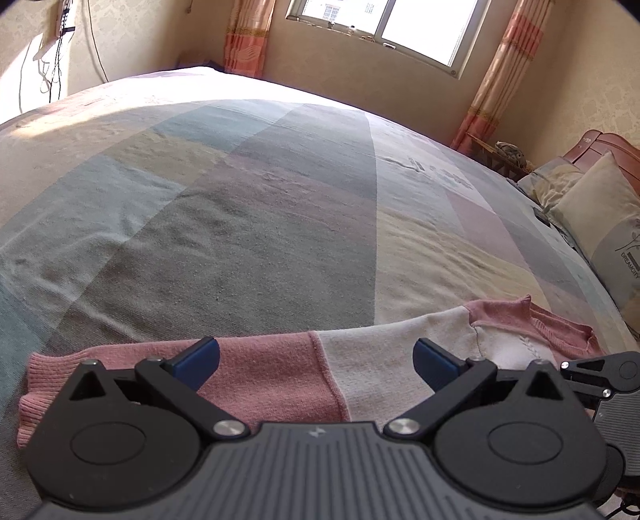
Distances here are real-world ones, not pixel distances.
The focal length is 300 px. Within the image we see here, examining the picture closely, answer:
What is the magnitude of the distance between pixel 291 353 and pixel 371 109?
7.597 ft

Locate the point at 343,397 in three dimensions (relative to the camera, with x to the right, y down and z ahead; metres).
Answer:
(0.018, 0.085, 0.190)

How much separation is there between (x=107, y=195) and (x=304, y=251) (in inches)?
9.49

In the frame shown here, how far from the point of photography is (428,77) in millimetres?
1833

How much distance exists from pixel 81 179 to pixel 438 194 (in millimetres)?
639

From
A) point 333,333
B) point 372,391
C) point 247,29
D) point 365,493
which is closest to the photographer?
point 365,493

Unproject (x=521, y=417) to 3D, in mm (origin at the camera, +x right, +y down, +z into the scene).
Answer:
(50, 36, 54)

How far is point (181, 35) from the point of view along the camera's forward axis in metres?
1.530

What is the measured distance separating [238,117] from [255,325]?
0.539m

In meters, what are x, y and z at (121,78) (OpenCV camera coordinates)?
(-1.180, -1.161, 1.222)

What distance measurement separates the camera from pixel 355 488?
0.044 meters

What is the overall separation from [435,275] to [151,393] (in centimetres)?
33.8

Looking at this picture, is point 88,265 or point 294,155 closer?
point 88,265

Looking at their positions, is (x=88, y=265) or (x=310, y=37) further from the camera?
(x=310, y=37)

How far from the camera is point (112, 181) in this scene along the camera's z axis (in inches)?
11.69

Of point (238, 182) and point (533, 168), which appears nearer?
point (238, 182)

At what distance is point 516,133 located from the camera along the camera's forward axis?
6.122 ft

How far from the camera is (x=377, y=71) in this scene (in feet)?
6.137

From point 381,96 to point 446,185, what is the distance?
1.752 m

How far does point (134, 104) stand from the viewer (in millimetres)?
520

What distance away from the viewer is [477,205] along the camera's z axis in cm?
64.5

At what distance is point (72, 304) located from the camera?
0.581ft

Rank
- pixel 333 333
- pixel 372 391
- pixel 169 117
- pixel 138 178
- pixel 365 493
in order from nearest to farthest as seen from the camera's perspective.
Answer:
pixel 365 493 < pixel 372 391 < pixel 333 333 < pixel 138 178 < pixel 169 117
